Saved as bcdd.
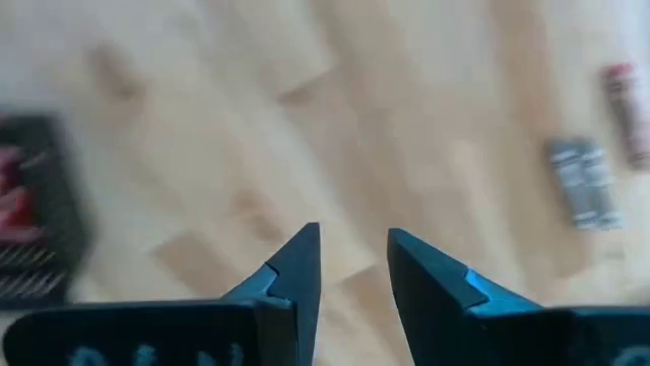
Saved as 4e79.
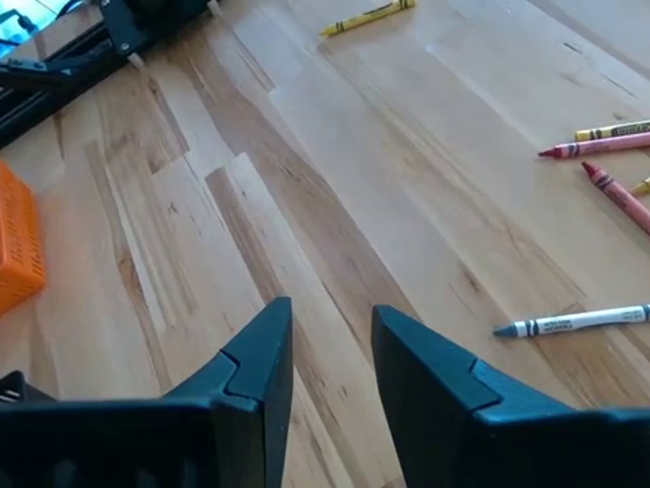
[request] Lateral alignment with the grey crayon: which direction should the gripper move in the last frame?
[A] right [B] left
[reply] [A] right
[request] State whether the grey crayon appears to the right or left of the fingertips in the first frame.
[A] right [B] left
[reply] [A] right
